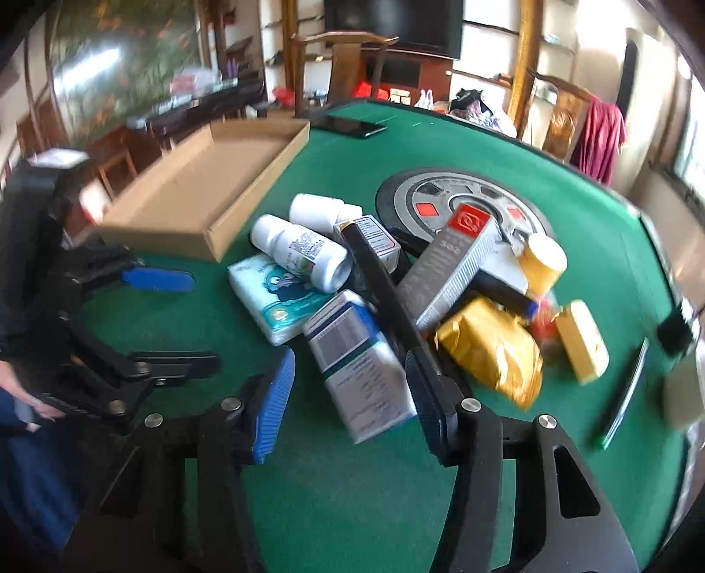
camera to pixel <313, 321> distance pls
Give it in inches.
About 5.3 in.
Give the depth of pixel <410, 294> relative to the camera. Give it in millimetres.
About 138 mm.
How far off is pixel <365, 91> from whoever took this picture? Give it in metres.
Roughly 1.846 m.
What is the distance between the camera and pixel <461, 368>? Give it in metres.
Pixel <461, 368> sits about 0.138 m away.
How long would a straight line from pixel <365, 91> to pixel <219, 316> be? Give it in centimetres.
237.4 cm or so.
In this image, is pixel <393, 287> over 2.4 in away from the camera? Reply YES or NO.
YES
